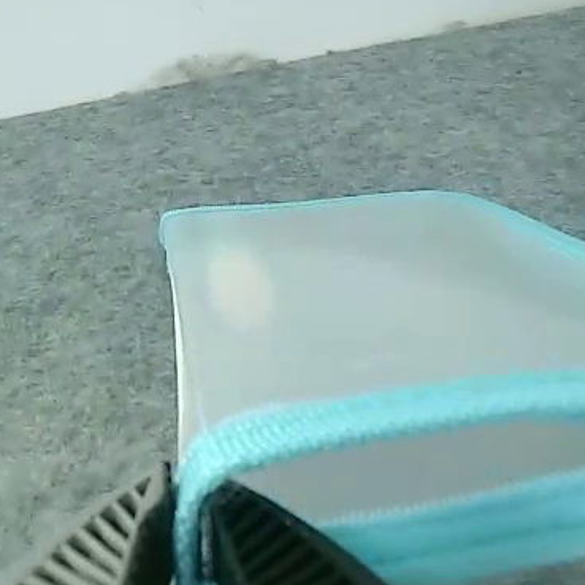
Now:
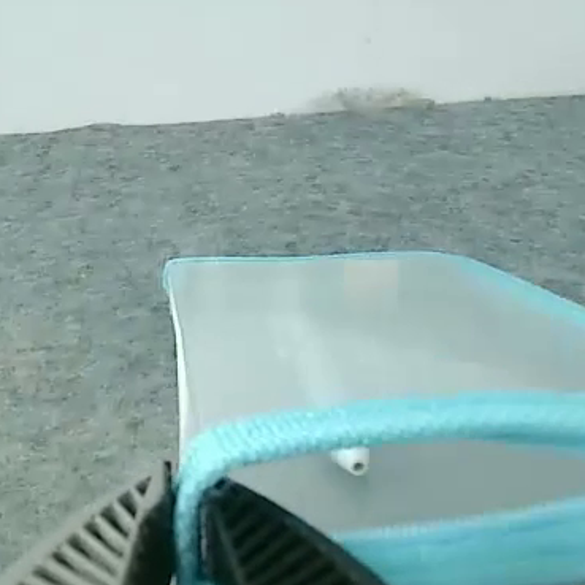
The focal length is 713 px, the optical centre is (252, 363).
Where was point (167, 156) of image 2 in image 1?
[9, 150]
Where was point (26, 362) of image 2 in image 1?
out of view
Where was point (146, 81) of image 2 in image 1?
out of view
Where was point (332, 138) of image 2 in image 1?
[178, 110]
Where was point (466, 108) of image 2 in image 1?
[310, 64]
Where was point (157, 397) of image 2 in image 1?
[17, 399]
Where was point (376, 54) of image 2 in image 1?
[210, 19]
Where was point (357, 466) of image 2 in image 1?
hidden
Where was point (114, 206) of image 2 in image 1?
out of view
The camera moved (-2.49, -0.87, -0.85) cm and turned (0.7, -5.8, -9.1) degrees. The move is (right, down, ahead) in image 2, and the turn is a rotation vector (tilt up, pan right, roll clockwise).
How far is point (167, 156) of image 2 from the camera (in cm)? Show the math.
Same point in image 1: (9, 150)
Lens distortion: small
Without the rotation = (9, 150) rotated by (-0.7, 5.8, 9.1) degrees = (122, 136)
Parallax in x = 122 - 167 = -45 px
Pixels from centre = 122 - 252 = -130 px
Depth = (focal length * move right - pixels from centre * move ahead) / parallax = (713 * (-2.49) - (-130) * (-0.85)) / (-45) = (-1775.37 - 110.5) / (-45) = -1885.87 / (-45) = 41.9 cm
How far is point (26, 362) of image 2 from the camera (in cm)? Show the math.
Same point in image 1: out of view, so can't triangulate
Depth ≈ 30.9 cm
